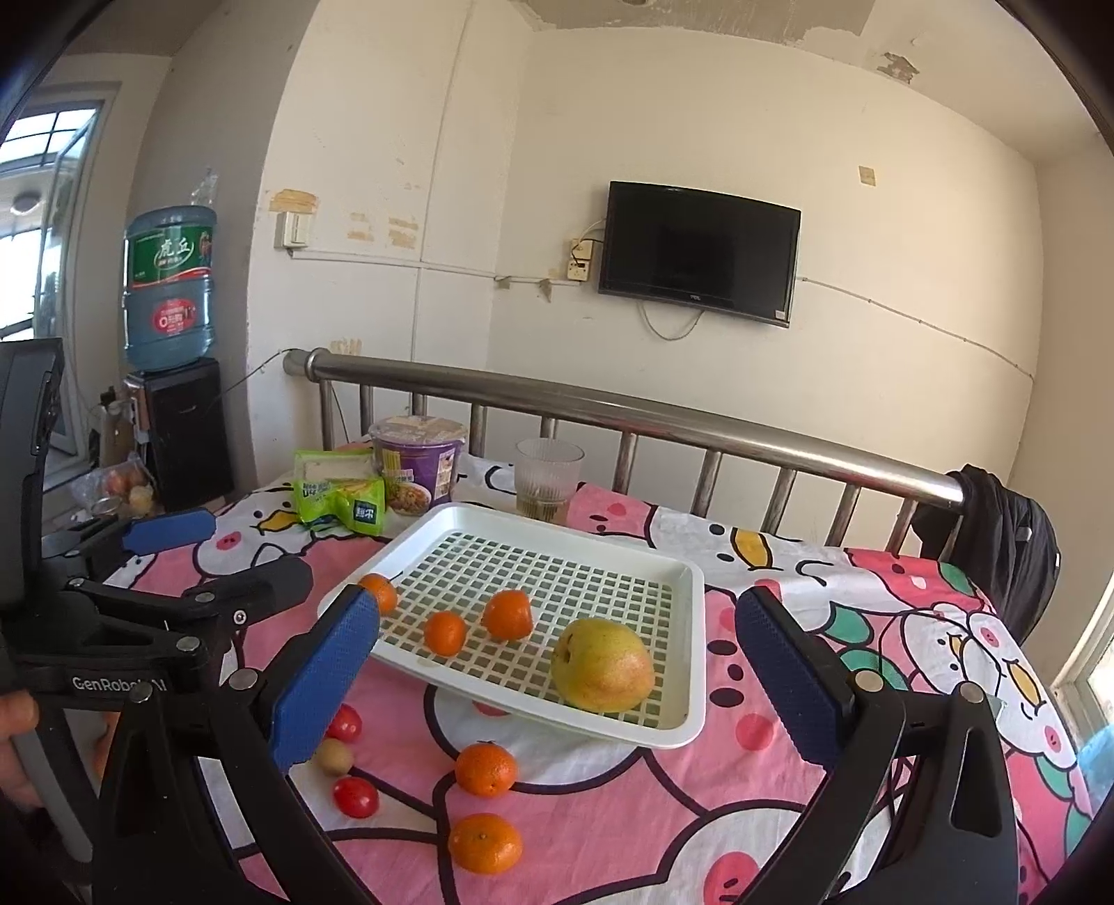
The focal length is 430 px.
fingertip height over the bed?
20.2 cm.

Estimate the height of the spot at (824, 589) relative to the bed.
0.0 cm.

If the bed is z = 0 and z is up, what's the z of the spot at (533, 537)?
2.2 cm.

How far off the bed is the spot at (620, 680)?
6.4 cm.

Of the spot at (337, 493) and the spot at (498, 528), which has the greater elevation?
The spot at (337, 493).

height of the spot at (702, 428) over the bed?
12.3 cm.

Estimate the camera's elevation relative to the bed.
28.4 cm.

